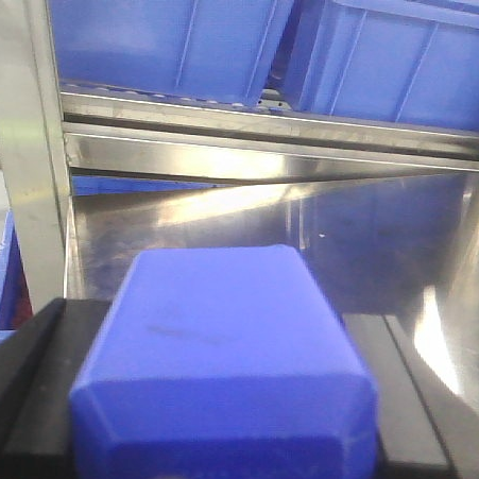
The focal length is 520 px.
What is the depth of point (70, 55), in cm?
59.8
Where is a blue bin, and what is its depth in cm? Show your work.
Position in the image: (223, 379)
Opposite edges: (78, 377), (372, 377)
Size in pixels = 372 − 78 = 294 px
Physical size ≈ 4.0 cm
Depth = focal length × physical size / size in pixels = 520 × 4.0 / 294 = 7.1 cm
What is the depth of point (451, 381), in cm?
39.7
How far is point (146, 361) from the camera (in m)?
0.075
